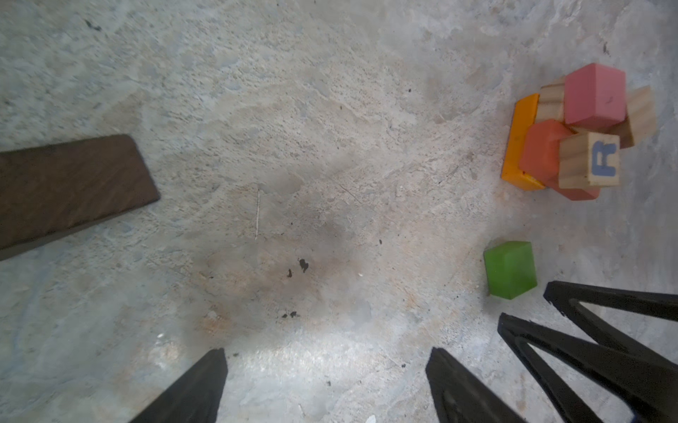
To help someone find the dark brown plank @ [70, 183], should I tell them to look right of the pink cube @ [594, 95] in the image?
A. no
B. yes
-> A
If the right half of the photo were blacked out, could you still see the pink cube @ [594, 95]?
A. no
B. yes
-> A
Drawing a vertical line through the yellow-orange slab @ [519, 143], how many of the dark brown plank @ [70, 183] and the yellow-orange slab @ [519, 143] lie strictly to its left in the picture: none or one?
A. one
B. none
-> A
